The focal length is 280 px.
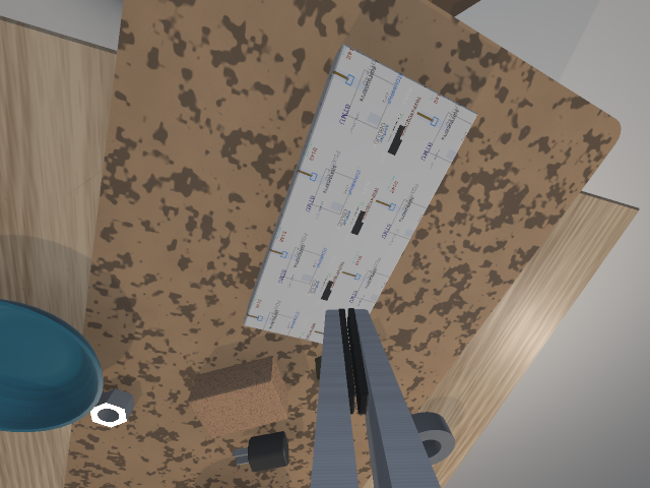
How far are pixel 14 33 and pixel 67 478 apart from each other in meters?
0.38

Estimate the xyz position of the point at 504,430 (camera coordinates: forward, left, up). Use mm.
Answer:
(1547, -985, -1024)

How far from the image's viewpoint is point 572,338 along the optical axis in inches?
51.52

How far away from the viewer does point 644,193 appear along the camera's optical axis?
1.04 meters

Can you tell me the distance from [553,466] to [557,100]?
251.0 cm

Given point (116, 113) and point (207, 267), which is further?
point (207, 267)

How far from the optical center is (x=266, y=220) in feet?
0.64

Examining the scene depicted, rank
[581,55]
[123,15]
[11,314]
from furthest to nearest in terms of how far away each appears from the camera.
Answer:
1. [581,55]
2. [11,314]
3. [123,15]

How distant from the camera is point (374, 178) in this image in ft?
0.53

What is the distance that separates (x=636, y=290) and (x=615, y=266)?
20.2cm

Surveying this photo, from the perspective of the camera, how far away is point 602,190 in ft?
3.33

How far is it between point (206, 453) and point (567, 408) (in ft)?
6.61

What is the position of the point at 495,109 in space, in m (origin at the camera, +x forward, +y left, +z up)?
(0.181, -0.109, 0.087)

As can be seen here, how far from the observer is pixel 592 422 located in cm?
161.1

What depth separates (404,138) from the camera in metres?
0.15

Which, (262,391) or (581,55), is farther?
(581,55)

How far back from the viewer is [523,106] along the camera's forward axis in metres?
0.18
